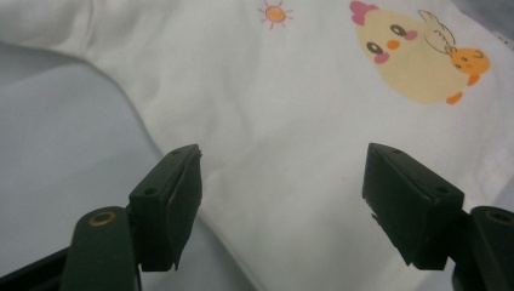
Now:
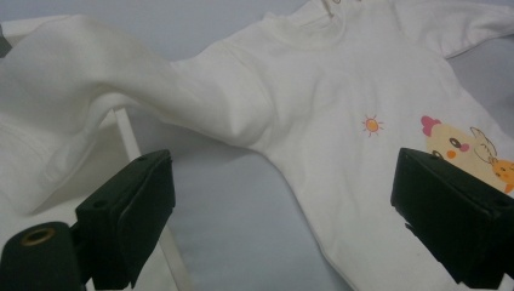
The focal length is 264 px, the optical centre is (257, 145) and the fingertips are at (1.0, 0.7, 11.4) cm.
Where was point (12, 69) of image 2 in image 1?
out of view
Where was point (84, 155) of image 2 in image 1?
out of view
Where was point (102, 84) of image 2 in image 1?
out of view
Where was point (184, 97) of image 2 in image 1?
out of view
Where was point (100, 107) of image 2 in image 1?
out of view
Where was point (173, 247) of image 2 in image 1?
out of view
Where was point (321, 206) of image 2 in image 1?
[183, 125]
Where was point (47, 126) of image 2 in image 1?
out of view
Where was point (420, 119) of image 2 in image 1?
[348, 5]
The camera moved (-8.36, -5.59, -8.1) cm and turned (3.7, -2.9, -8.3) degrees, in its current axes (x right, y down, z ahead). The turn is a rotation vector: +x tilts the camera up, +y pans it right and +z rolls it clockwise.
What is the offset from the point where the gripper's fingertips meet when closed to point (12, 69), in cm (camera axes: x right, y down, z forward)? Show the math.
Same point in image 1: out of view, so can't triangulate
Estimated depth: about 15.0 cm
Right of the camera = (x - centre x) * depth / focal length = (12 - 257) * 15.0 / 264 = -13.9 cm
Down from the camera = (y - centre y) * depth / focal length = (69 - 145) * 15.0 / 264 = -4.3 cm
From the fingertips = (right, down, depth) - fingertips = (-13.9, -4.3, 15.0) - (1.0, 0.7, 11.4) = (-14.9, -5.0, 3.6) cm
Between the fingers? no
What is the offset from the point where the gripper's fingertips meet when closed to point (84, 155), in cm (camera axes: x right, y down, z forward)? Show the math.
Same point in image 1: out of view, so can't triangulate
Estimated depth: about 15.3 cm
Right of the camera = (x - centre x) * depth / focal length = (84 - 257) * 15.3 / 264 = -10.0 cm
Down from the camera = (y - centre y) * depth / focal length = (155 - 145) * 15.3 / 264 = 0.6 cm
From the fingertips = (right, down, depth) - fingertips = (-10.0, 0.6, 15.3) - (1.0, 0.7, 11.4) = (-11.0, -0.1, 3.9) cm
Between the fingers? no
